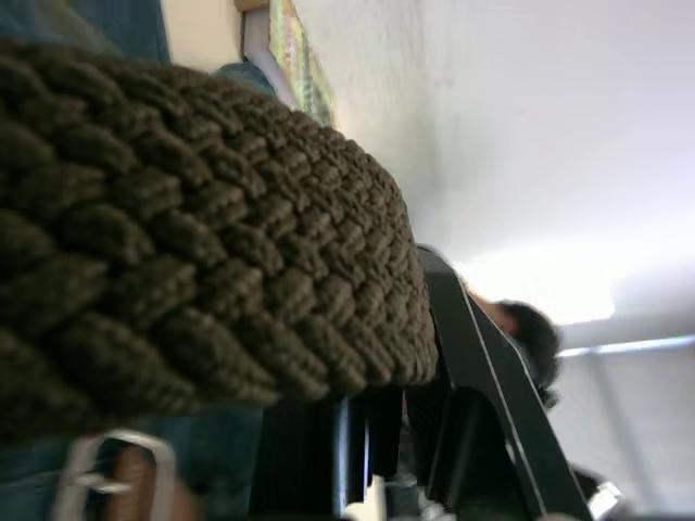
What is the distance between the camera and the woven strap at (197, 272)?
1) 7.6 cm 2) 12.1 cm 3) 4.7 cm 4) 3.0 cm
Answer:
3)
point (110, 299) vs point (436, 64), which is further away
1) point (436, 64) 2) point (110, 299)
Answer:
1)
how far away is point (571, 115) from the camera in this shot
1) 40.2 cm 2) 77.9 cm 3) 20.7 cm
Answer:
2)
Which one is deeper in the image, point (88, 225) or point (666, 113)?
1) point (666, 113) 2) point (88, 225)
Answer:
1)
In this picture, how far from the camera is point (533, 129)?
1) 257.6 cm 2) 144.2 cm 3) 460.3 cm 4) 80.7 cm
Answer:
4)
How far off is point (384, 116) from whoever took this picture?
1) 51.8 cm 2) 78.0 cm
Answer:
2)
Give me the direct distance from point (384, 116) to the woven strap at (197, 272).
1) 42.1 cm 2) 78.4 cm
Answer:
2)
